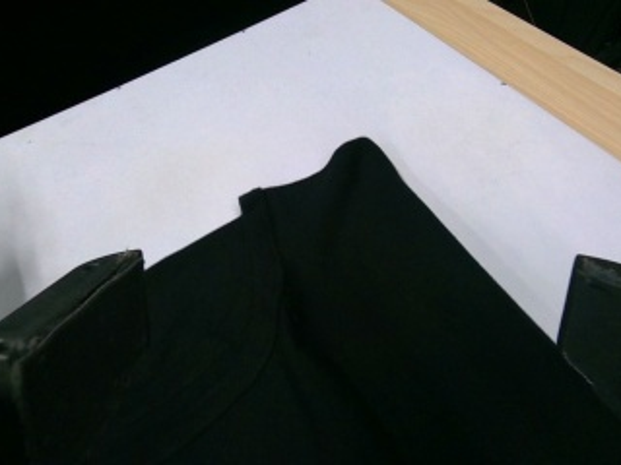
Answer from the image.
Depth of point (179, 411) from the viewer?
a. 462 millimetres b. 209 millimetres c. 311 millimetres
b.
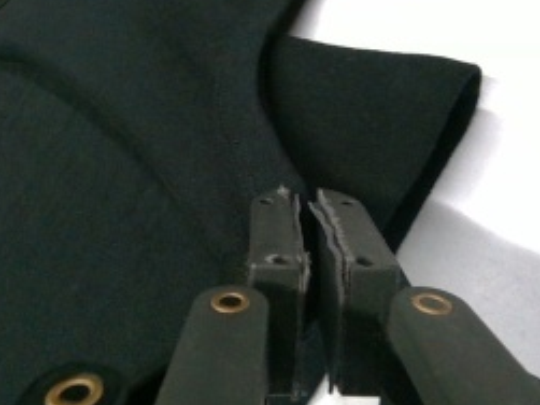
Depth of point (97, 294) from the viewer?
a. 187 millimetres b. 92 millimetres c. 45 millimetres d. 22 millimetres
a.
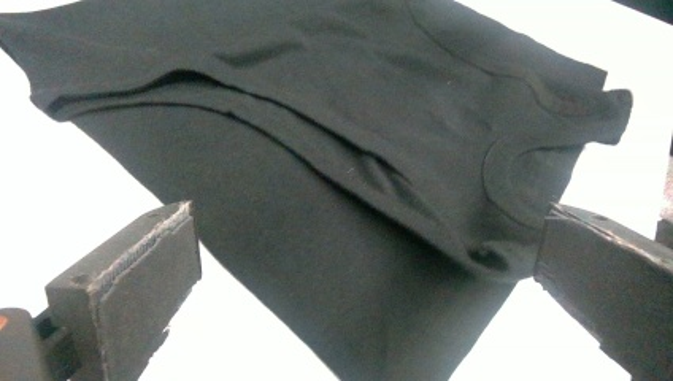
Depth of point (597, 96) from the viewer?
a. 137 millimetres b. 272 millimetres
b.
